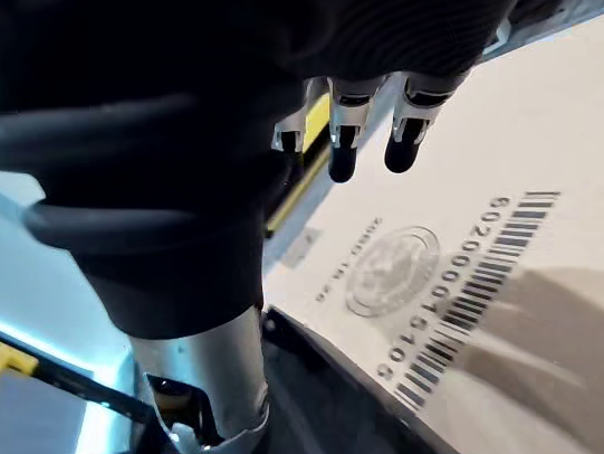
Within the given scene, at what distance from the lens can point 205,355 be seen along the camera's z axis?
6.2cm

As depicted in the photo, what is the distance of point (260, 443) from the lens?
0.083 metres

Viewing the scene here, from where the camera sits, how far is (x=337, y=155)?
0.158 metres

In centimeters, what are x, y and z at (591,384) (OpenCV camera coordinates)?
(7.7, 4.2, 8.8)

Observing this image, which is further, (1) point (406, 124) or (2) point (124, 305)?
(1) point (406, 124)

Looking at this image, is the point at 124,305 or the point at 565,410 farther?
the point at 565,410

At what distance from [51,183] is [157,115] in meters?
0.019

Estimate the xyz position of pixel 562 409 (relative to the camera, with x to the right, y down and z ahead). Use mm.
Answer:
(70, 49, 89)

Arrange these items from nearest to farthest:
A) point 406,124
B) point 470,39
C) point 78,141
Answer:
1. point 78,141
2. point 470,39
3. point 406,124

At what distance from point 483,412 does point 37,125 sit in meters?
0.129

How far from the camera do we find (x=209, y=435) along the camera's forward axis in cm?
7.2

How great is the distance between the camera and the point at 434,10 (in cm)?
5.9

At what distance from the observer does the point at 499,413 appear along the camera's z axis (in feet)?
0.327

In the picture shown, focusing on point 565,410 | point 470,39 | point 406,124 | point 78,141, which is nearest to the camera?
point 78,141

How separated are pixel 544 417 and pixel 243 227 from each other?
99mm

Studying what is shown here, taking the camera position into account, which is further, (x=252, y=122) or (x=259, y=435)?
(x=259, y=435)

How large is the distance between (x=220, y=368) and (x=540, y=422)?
90 mm

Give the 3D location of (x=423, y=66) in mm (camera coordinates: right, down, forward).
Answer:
(25, -33, 72)

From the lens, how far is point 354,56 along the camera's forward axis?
0.066m

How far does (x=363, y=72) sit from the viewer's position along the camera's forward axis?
0.233ft

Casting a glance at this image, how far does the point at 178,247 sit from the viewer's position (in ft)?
0.171

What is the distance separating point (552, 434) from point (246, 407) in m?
0.082

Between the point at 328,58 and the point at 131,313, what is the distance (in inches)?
2.29
